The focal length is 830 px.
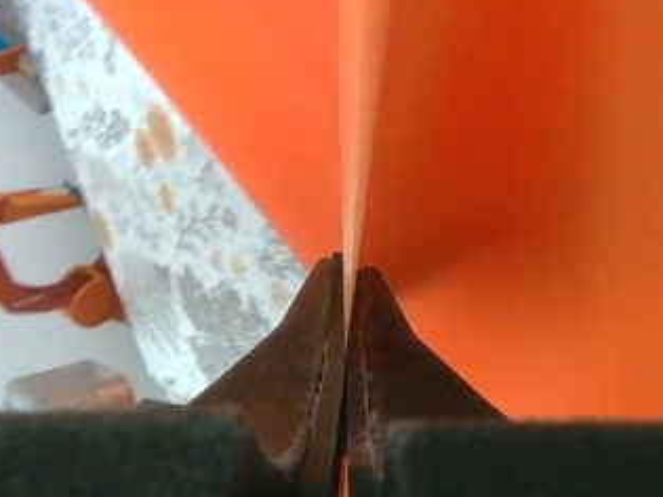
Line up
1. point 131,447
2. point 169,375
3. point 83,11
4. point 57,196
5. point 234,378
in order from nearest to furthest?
1. point 131,447
2. point 234,378
3. point 83,11
4. point 169,375
5. point 57,196

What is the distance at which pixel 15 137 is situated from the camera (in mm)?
790

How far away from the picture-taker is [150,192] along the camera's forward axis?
0.601 meters

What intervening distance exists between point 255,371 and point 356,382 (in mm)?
11

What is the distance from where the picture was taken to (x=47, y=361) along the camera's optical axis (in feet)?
2.621

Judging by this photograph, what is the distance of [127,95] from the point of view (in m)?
0.575

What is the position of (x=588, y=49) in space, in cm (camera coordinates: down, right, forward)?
(-4.5, 5.8, 18.2)

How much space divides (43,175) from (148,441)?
2.677 ft

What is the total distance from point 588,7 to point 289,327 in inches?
4.54

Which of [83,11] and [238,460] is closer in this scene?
[238,460]

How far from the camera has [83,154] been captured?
2.310 feet

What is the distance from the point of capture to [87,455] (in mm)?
35

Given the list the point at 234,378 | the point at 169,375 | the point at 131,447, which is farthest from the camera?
the point at 169,375

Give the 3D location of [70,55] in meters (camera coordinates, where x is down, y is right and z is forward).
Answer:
(-0.151, -0.203, 0.641)

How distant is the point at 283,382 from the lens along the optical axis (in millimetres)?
92

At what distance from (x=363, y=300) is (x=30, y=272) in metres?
0.730

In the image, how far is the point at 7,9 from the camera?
2.588 ft

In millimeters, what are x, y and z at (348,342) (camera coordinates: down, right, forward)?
(12, 2, 106)

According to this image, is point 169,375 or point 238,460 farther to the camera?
point 169,375

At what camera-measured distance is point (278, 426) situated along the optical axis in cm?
7.9

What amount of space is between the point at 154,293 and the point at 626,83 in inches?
21.35

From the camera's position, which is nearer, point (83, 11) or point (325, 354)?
point (325, 354)

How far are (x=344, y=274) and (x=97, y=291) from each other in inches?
28.58
